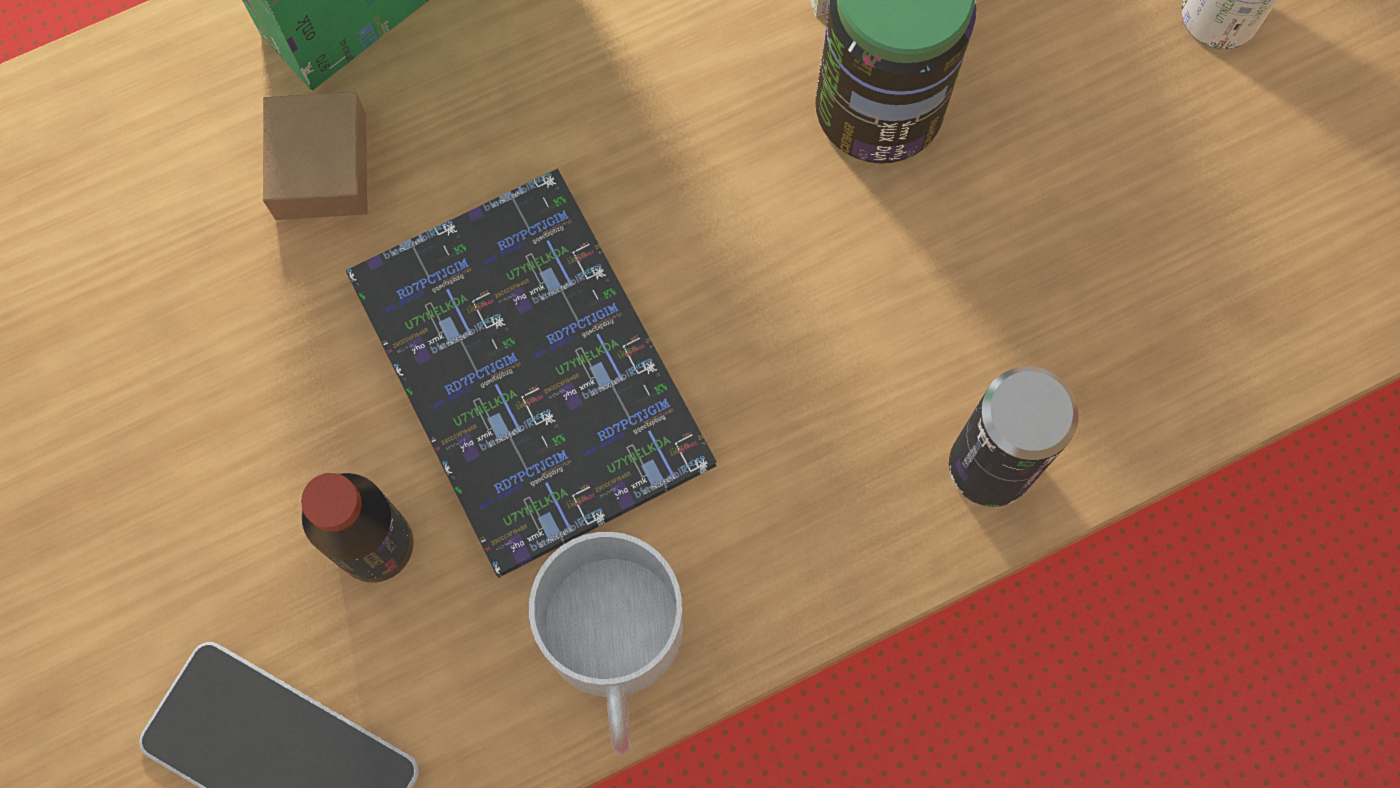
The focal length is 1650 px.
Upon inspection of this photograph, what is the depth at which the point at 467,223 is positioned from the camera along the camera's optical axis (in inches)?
41.85

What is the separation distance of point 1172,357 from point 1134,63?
0.206 metres

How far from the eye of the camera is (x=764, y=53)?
1109 millimetres

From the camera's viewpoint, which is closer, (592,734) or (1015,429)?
(1015,429)

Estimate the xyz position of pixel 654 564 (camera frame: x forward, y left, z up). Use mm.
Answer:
(972, 27, -100)

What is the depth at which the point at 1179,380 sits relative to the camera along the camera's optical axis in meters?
1.047

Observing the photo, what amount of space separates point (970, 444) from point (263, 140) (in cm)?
48.5

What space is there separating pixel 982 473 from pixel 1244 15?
1.174 ft

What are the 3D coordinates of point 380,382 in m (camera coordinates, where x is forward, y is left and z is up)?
(1.047, 0.202, 0.007)

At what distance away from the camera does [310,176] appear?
104.8 centimetres

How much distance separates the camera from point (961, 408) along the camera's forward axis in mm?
1042

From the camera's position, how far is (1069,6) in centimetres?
111.8

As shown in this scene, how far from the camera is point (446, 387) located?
1.033 meters

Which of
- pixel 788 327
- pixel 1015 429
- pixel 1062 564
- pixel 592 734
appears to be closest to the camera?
pixel 1015 429

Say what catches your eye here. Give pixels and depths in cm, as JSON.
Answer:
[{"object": "can", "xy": [1013, 436], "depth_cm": 89.9}, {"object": "mug", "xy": [608, 619], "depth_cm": 100.2}]

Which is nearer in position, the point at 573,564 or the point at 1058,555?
the point at 573,564

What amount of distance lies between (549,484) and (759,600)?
0.147 meters

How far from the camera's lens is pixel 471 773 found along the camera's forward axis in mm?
981
